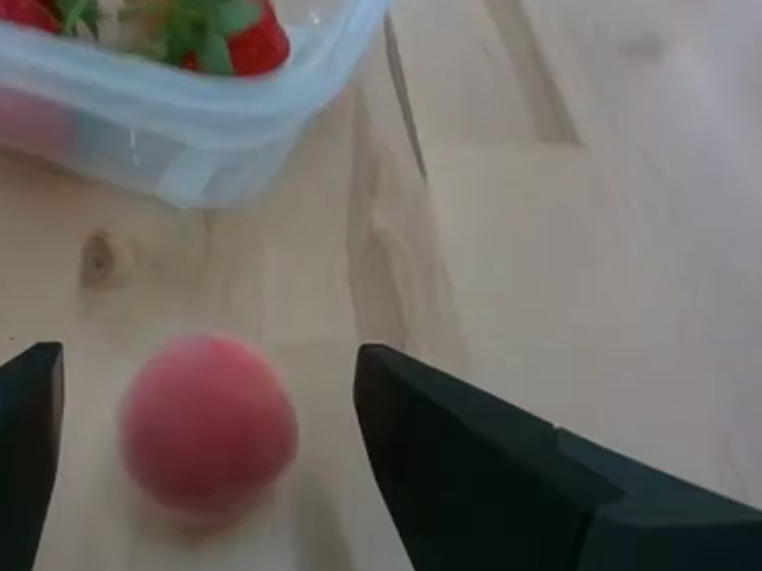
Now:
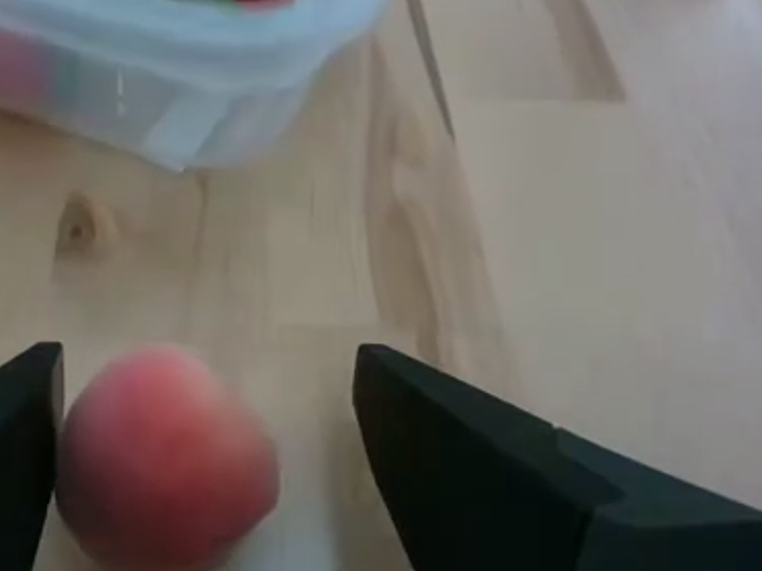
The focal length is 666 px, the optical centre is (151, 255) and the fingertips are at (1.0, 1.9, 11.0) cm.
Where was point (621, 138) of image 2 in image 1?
[576, 178]
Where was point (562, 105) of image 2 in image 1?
[525, 148]
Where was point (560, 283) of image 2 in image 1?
[517, 304]
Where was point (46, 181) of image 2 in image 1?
[71, 219]
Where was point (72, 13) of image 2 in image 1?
[89, 84]
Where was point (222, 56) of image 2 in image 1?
[218, 120]
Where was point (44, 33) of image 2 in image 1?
[65, 99]
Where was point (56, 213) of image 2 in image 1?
[79, 247]
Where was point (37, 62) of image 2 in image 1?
[61, 120]
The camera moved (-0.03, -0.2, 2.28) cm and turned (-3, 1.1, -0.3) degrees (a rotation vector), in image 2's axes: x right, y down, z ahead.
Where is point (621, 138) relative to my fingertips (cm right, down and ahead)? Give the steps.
Match in image 1: (576, 178)
Lens distortion: small
With the camera's turn undone = (576, 178) rotated by (3, -1.1, 0.3) degrees = (562, 146)
Parallax in x = 562 − 621 = -59 px
Pixels from centre = 562 − 151 = 411 px
Depth = (focal length × move right − pixels from centre × move ahead) ÷ parallax = (666 × (-0.03) − 411 × 2.28) ÷ (-59) = (-19.98 − 937.08) ÷ (-59) = -957.06 ÷ (-59) = 16.2 cm
Right of the camera ≈ 11.6 cm
Down from the camera ≈ -2.9 cm
From the fingertips = (right, down, depth) − fingertips = (11.6, -2.9, 16.2) − (1.0, 1.9, 11.0) = (10.6, -4.8, 5.2) cm
Would closing now pinch that exact spot? no
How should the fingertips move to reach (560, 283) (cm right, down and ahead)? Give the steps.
Match in image 1: (517, 304)
Lens distortion: small
With the camera's turn undone = (517, 304) rotated by (3, -1.1, 0.3) degrees = (499, 271)
Parallax in x = 499 − 560 = -61 px
Pixels from centre = 499 − 151 = 348 px
Depth = (focal length × move right − pixels from centre × move ahead) ÷ parallax = (666 × (-0.03) − 348 × 2.28) ÷ (-61) = (-19.98 − 793.44) ÷ (-61) = -813.42 ÷ (-61) = 13.3 cm
Right of the camera = (x − centre x) × depth ÷ focal length = (560 − 151) × 13.3 ÷ 666 = 8.2 cm
Down from the camera = (y − centre y) × depth ÷ focal length = (283 − 255) × 13.3 ÷ 666 = 0.6 cm
From the fingertips = (right, down, depth) − fingertips = (8.2, 0.6, 13.3) − (1.0, 1.9, 11.0) = (7.2, -1.3, 2.3) cm
Would closing now pinch that exact spot? no
